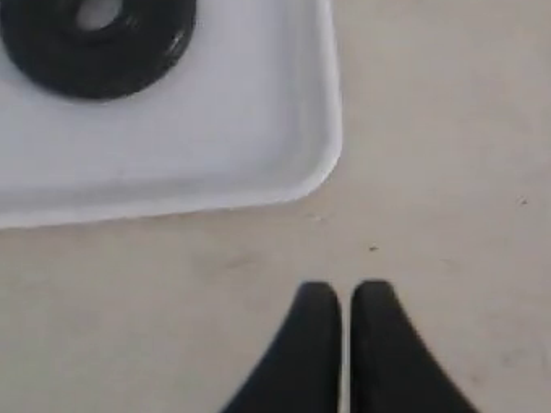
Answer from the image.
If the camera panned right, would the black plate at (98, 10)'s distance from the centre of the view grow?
Yes.

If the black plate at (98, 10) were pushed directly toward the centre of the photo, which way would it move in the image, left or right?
Right.

